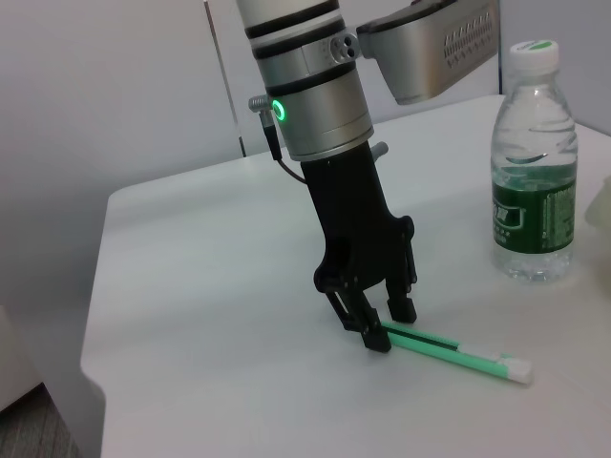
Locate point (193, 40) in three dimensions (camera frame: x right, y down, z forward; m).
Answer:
(-0.157, -0.251, 0.769)

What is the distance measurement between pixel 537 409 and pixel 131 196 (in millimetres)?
595

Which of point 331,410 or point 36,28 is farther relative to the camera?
point 36,28

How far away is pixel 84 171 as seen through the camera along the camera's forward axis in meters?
0.811

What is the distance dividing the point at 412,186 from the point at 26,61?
50.5cm

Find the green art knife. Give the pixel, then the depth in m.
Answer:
(458, 354), 0.389 m

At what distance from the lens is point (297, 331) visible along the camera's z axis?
0.458m

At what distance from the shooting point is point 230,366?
43.4 cm

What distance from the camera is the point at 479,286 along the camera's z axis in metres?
0.469

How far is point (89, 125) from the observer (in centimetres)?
78.5

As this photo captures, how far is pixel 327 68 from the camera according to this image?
12.90 inches

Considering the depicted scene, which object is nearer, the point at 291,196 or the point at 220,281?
the point at 220,281

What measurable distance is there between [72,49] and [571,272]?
2.085 feet

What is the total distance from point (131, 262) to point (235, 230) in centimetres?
11.4

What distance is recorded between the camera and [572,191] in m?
0.427

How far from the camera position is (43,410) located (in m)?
1.489

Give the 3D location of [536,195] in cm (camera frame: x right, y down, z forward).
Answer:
(16.2, -2.6, 42.0)

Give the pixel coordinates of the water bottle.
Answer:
(535, 182)

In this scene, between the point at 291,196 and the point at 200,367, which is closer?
the point at 200,367
